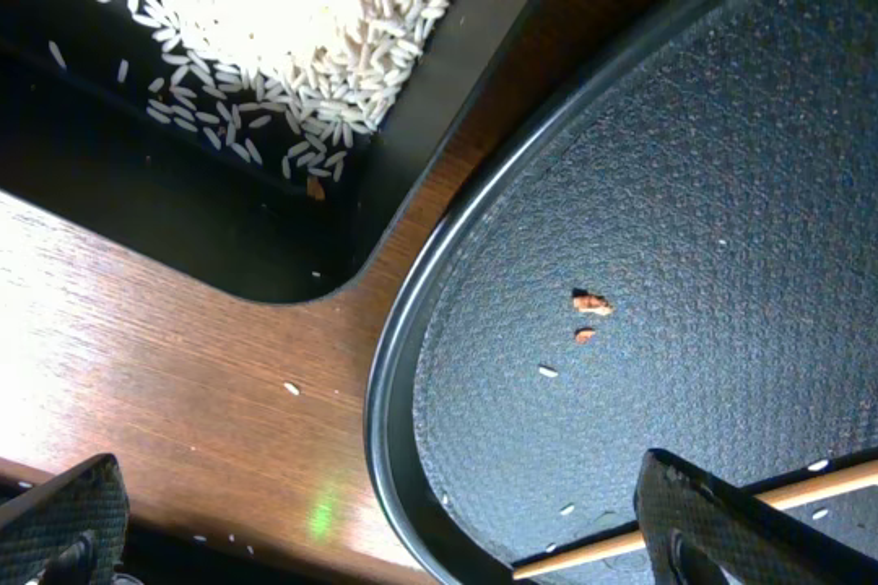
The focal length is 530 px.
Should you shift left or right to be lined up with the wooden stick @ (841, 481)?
From what I can see, right.
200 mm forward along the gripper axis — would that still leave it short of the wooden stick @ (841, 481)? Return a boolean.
False
